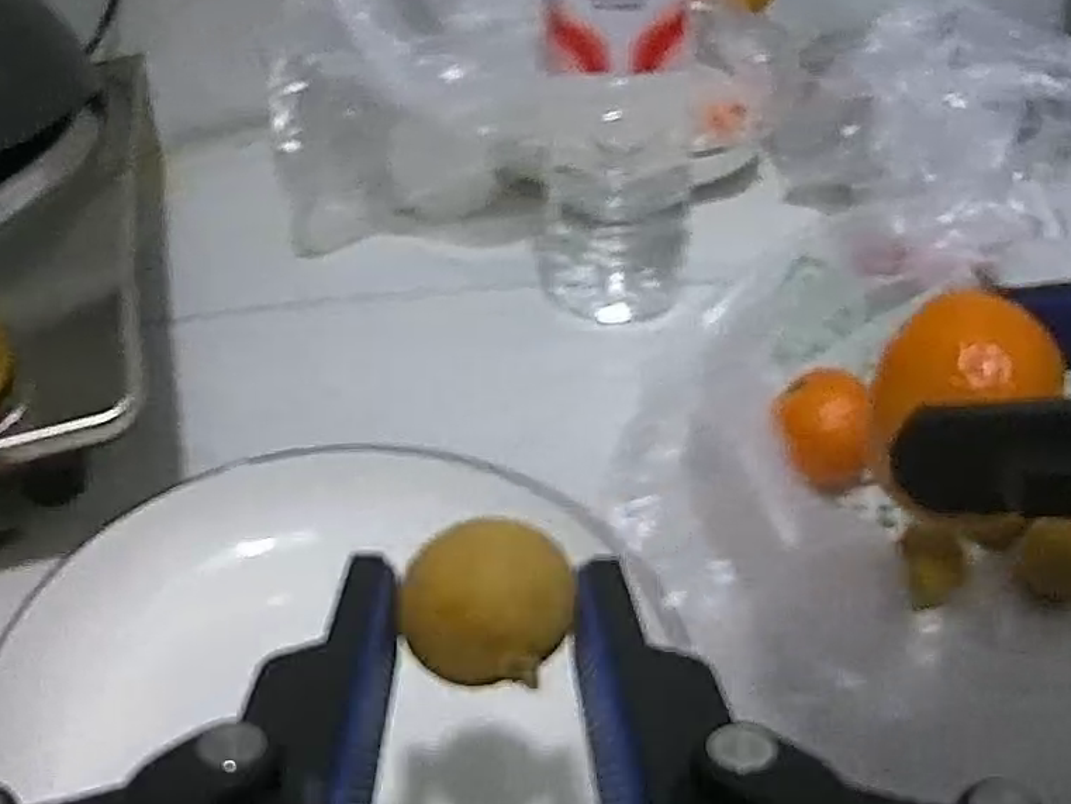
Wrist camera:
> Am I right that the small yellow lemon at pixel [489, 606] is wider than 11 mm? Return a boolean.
true
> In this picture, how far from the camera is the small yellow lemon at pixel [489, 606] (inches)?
Maybe 4.3 in.
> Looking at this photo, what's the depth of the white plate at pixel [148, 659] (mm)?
Roughly 219 mm from the viewpoint.
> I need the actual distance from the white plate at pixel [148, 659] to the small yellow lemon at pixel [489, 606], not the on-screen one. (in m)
About 0.152 m.
